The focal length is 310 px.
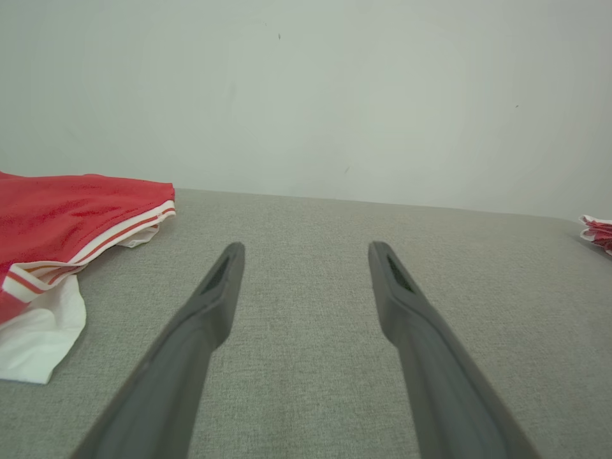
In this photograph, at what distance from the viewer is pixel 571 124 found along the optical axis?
2.400ft

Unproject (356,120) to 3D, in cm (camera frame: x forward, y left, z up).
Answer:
(66.8, -10.7, 23.1)

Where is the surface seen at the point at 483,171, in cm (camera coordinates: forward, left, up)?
(75.8, -43.4, 14.3)

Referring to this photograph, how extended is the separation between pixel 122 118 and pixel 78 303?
0.513 meters

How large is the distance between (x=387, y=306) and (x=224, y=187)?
651 mm

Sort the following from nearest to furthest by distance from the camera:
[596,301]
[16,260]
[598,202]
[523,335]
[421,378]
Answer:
[421,378]
[16,260]
[523,335]
[596,301]
[598,202]

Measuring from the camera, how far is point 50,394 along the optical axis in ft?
0.553

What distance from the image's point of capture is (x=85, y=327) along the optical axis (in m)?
0.209

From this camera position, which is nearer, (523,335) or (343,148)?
(523,335)

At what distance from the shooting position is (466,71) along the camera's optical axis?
0.652 meters

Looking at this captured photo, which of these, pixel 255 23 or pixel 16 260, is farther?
pixel 255 23

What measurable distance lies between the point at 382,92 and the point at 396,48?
0.276 ft

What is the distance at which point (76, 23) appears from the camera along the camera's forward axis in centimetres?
53.1

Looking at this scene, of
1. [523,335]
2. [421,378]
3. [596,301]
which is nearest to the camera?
[421,378]

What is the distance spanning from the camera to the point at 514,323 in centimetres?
27.3

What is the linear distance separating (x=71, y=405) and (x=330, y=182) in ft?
2.049

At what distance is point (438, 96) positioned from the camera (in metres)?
0.669

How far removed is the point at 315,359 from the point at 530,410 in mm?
155

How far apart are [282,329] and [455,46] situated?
0.679 metres

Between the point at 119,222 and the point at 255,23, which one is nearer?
the point at 119,222

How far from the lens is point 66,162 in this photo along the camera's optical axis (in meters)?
0.627

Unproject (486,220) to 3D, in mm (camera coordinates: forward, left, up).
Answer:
(502, -294, 15)

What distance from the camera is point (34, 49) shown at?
53.7cm
